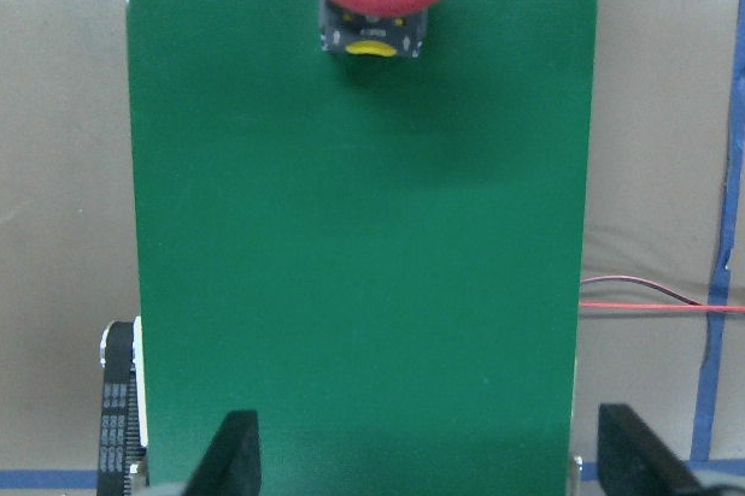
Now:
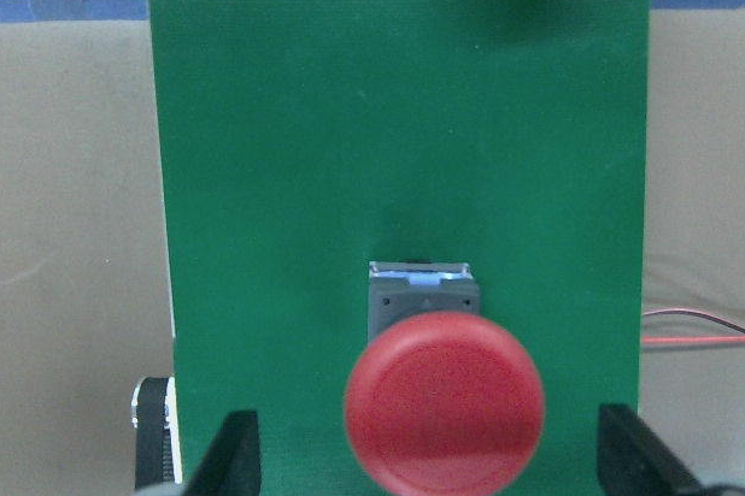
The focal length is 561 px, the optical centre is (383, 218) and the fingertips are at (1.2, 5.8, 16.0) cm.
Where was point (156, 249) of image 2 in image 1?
[126, 203]
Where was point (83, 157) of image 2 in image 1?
[61, 108]
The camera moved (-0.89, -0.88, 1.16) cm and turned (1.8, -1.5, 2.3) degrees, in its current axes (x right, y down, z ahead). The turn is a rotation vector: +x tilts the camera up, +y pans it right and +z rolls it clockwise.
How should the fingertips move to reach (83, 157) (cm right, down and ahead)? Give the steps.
In image 1: (61, 108)
Lens distortion: small
Corrected for the turn = (61, 108) rotated by (-1.8, 1.5, -2.3) degrees = (78, 140)
Parallax in y = 140 - 157 = -17 px
Pixels from centre = 140 - 218 = -78 px
Depth = (focal length * move down - pixels from centre * move ahead) / parallax = (561 * (-0.88) - (-78) * 1.16) / (-17) = (-493.68 - (-90.48)) / (-17) = -403.2 / (-17) = 23.7 cm
Right of the camera = (x - centre x) * depth / focal length = (83 - 383) * 23.7 / 561 = -12.7 cm
Down from the camera = (y - centre y) * depth / focal length = (157 - 218) * 23.7 / 561 = -2.6 cm
From the fingertips = (right, down, depth) - fingertips = (-12.7, -2.6, 23.7) - (1.2, 5.8, 16.0) = (-13.9, -8.4, 7.7) cm
Between the fingers? no
